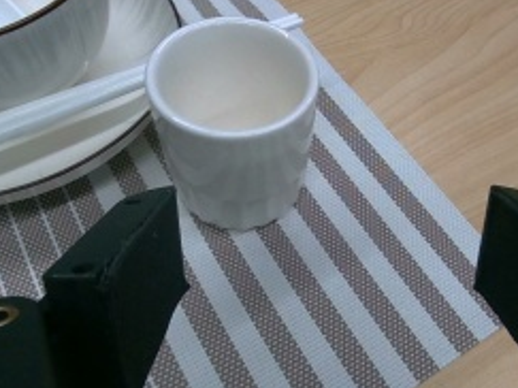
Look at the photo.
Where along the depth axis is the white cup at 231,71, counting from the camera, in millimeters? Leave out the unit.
198
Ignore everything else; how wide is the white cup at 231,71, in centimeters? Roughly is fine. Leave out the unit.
6
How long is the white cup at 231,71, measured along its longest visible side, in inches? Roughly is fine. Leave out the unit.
3
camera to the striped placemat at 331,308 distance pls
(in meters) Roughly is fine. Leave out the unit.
0.20
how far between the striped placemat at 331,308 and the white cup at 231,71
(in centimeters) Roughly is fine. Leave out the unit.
11
